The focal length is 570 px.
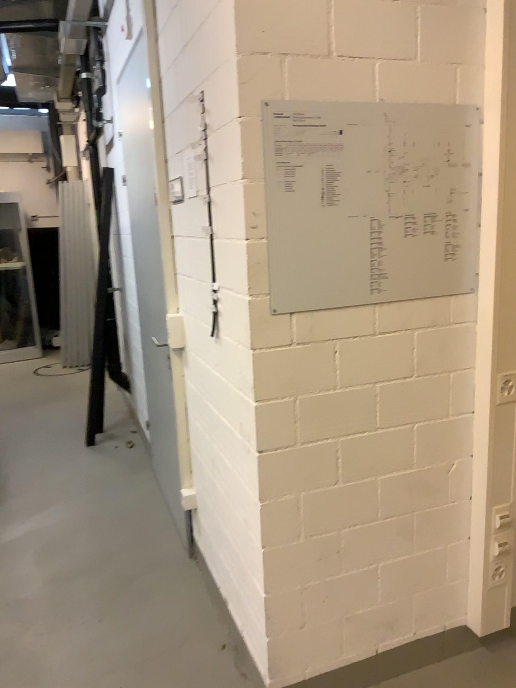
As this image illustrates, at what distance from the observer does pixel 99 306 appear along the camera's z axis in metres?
4.02

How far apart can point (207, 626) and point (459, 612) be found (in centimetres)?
94

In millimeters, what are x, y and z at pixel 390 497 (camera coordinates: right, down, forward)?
(415, 503, 1792)

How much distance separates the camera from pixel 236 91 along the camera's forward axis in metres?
1.43

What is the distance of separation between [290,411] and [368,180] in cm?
67

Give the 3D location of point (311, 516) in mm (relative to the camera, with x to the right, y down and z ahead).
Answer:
(162, 531, 1693)

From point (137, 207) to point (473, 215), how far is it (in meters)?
1.76

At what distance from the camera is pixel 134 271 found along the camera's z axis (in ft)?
10.4

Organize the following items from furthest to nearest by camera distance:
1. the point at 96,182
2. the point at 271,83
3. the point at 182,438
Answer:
the point at 96,182 → the point at 182,438 → the point at 271,83

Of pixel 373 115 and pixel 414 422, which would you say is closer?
pixel 373 115

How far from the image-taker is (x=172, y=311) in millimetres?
2314

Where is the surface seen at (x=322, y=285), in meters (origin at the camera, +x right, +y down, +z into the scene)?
(0.18, -0.14, 1.58)

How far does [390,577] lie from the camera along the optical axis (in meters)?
1.85

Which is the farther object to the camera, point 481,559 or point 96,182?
point 96,182

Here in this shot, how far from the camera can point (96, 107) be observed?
3.83 metres

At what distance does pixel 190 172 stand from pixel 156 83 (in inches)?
17.5

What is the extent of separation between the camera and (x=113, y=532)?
295 centimetres

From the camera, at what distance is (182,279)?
2.15 m

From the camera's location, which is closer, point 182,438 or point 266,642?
point 266,642

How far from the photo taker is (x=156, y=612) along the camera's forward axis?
7.62ft

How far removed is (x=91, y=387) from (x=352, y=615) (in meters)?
2.85

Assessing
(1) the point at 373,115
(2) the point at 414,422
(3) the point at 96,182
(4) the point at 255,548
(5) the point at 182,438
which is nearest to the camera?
(1) the point at 373,115

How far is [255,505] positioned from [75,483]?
2272 mm
